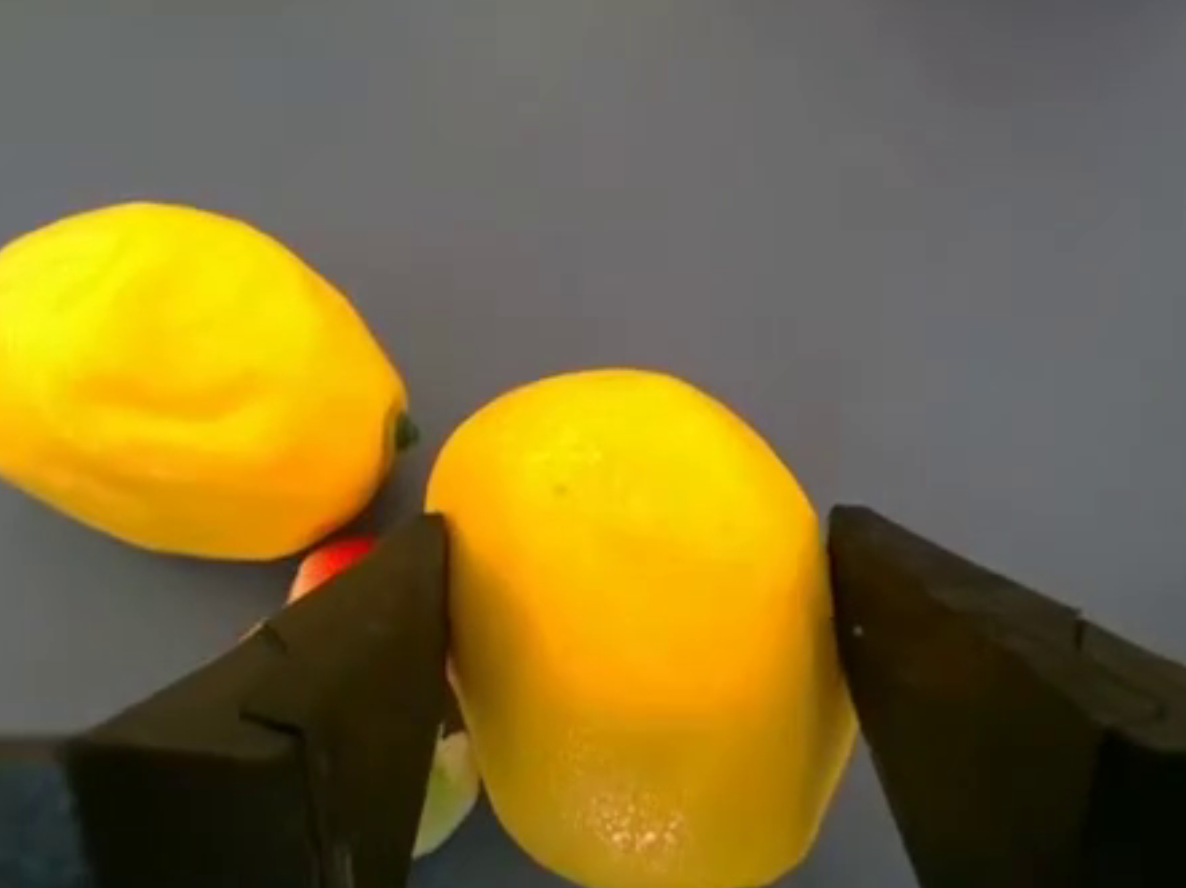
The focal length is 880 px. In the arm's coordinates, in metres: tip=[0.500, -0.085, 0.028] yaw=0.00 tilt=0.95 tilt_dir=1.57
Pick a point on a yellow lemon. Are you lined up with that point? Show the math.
Yellow lemon: pixel (173, 384)
Going straight down, the gripper lands at: (621, 560)
Offset right in the image ≈ -0.056 m
Offset up in the image ≈ 0.017 m
Image right, in the arm's axes = (cos(yaw), sin(yaw)) = (cos(0.00), sin(0.00)) = (1.000, 0.000)
Image up, in the arm's axes = (-sin(yaw), cos(yaw)) = (0.000, 1.000)
Move = offset right * image right + offset up * image up = -0.056 * (1.000, 0.000) + 0.017 * (0.000, 1.000) = (-0.056, 0.017) m
New position = tip + move = (0.500, -0.085) + (-0.056, 0.017) = (0.444, -0.068) m
Distance to move = sqrt((-0.056)^2 + 0.017^2) = 0.059 m
Lined up (within 0.02 m)? 0.059 >= 0.02, so no
